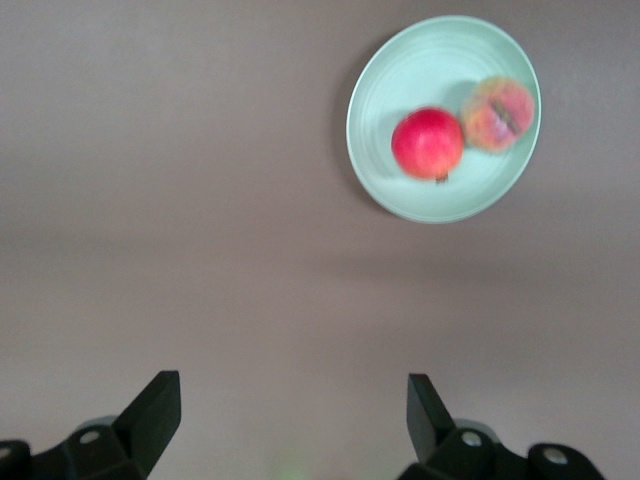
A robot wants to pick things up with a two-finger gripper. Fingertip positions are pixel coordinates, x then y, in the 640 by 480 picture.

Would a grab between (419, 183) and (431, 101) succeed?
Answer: Yes

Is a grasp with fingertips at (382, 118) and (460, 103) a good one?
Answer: No

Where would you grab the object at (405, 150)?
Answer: [[413, 183], [438, 101]]

